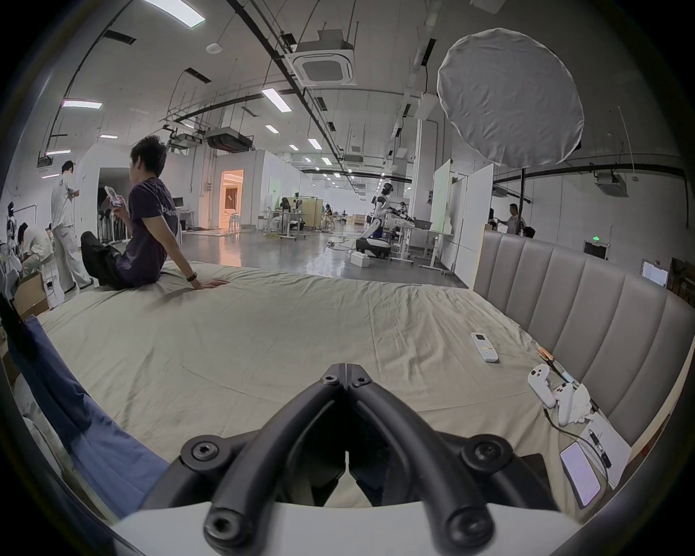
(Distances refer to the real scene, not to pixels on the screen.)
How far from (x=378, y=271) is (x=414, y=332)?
2.60 metres

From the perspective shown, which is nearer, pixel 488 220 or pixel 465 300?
pixel 465 300

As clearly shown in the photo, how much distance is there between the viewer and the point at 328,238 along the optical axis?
6056 millimetres

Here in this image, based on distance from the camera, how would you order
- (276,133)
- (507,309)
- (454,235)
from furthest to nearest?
1. (276,133)
2. (454,235)
3. (507,309)

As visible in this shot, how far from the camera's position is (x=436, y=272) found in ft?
11.78

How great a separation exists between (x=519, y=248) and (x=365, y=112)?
24.307 ft

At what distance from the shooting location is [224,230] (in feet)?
19.59

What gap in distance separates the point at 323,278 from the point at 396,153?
730.4cm

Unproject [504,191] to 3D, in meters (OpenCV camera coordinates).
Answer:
(6.996, -3.869, 6.886)

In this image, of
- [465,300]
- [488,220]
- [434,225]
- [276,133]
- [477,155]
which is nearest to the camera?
[465,300]

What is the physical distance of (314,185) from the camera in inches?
279.45

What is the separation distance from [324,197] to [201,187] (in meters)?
4.68

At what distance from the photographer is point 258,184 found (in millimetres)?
6333

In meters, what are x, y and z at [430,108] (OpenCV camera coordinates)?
(1.745, -3.583, 3.108)

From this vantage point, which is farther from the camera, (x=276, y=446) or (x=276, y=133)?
(x=276, y=133)

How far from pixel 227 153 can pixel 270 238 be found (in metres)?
4.38

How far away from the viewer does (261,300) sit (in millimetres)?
694

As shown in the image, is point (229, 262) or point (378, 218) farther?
point (378, 218)

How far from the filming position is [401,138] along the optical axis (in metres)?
6.00

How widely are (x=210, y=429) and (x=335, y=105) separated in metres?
8.05

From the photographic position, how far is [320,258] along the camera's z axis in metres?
3.73

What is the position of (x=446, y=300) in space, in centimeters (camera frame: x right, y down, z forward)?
(44.7, 10.1, 86.1)

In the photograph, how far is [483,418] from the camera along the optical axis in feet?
0.92
